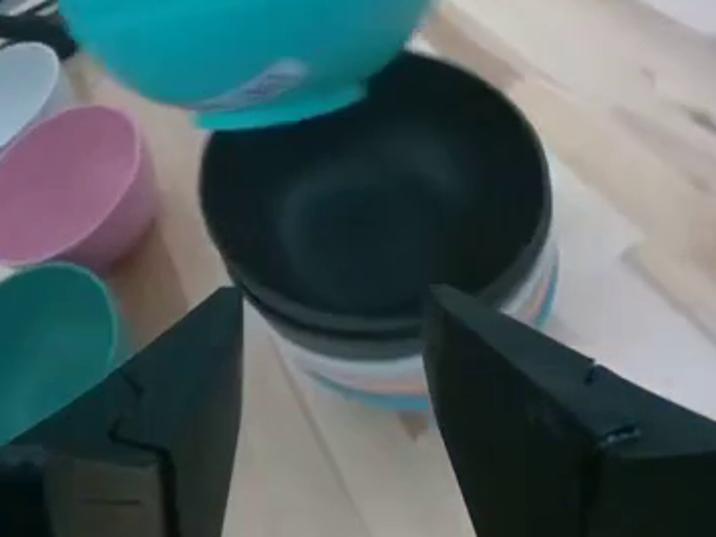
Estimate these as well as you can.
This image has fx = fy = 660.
(1) Would a 17 centimeters advance along the gripper axis leave the fingertips short of the level of the black bowl near (x=340, y=175)? Write 1 for yes and 0 for no.
Solution: 1
(2) Is the black bowl near (x=340, y=175) to the left of the fingers? Write 1 for yes and 0 for no.
Solution: 0
